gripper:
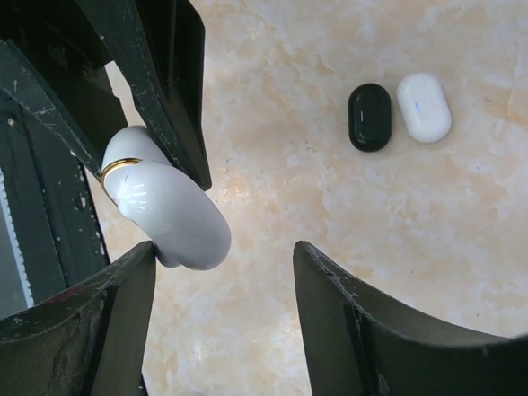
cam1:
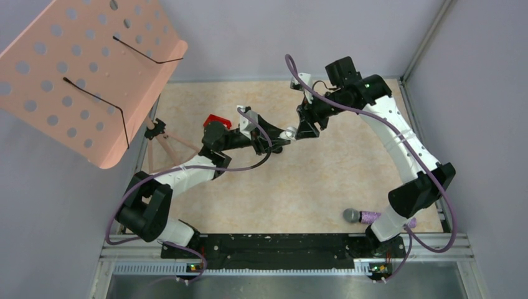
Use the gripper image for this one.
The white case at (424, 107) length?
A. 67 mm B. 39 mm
A
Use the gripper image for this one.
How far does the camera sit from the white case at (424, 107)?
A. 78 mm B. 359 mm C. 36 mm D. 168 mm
B
